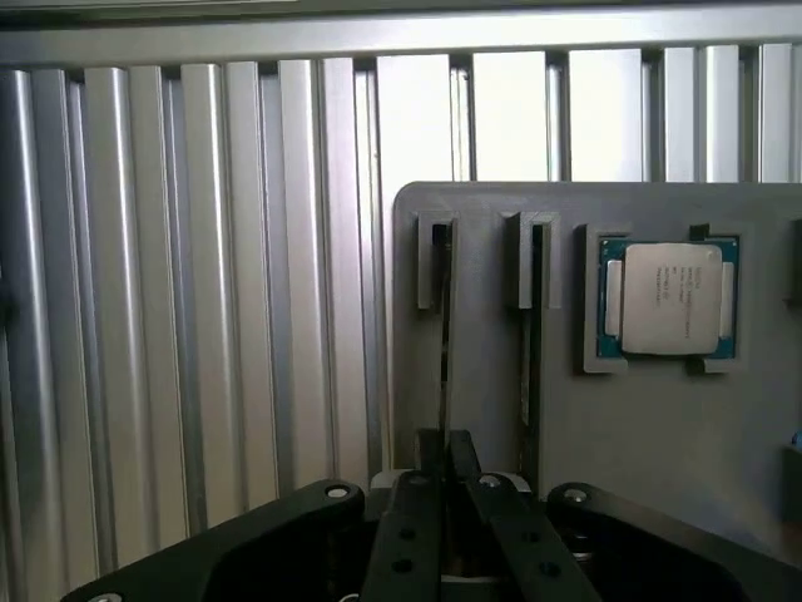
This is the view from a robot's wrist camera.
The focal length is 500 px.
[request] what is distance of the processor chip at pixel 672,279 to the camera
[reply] 18.3 cm
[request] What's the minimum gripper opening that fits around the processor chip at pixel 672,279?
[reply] 3.8 cm
